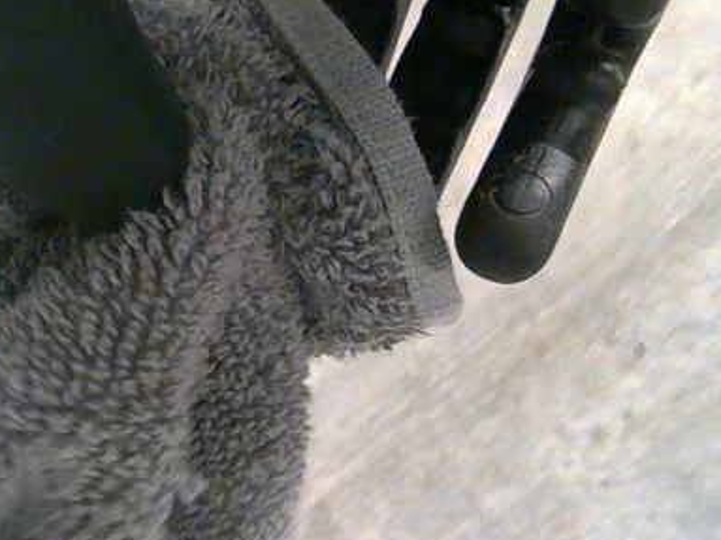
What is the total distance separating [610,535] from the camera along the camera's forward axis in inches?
24.27

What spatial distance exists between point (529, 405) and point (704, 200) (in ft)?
0.755

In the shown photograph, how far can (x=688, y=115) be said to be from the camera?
69.1 centimetres

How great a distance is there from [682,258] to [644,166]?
91 mm

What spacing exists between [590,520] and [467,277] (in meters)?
0.232

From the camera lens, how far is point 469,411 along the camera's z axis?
26.78 inches

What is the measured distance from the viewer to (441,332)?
70.9 cm

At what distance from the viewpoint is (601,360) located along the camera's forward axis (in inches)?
25.82

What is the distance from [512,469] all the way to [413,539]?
0.352 ft

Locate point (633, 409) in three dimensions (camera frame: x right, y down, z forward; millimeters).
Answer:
(222, 114, 638)

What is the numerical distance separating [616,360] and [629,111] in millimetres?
231

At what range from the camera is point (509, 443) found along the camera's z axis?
0.661 metres

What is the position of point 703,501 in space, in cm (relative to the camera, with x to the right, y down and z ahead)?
(26.2, 17.8, 60.2)

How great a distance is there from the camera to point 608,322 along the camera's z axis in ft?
2.175

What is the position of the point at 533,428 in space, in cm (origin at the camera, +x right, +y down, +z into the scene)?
(14.7, 13.6, 65.9)

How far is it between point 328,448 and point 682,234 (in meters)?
0.368

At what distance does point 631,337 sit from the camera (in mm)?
654

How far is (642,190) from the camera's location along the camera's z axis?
68.5cm
